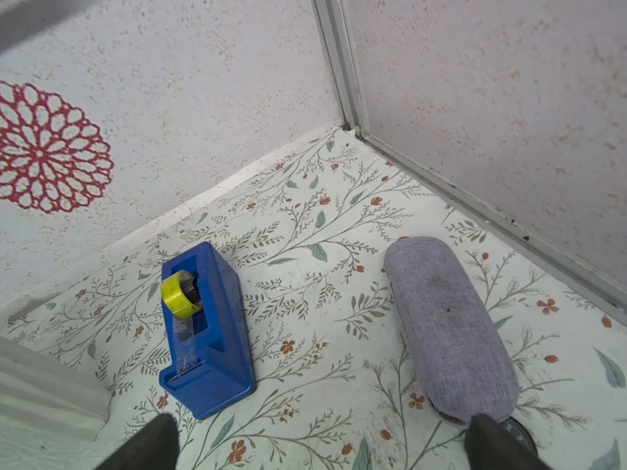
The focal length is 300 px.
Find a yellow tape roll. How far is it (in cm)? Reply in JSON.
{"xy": [180, 305], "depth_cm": 28.0}
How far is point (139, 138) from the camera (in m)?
0.464
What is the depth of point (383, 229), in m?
0.348
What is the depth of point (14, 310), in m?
0.498
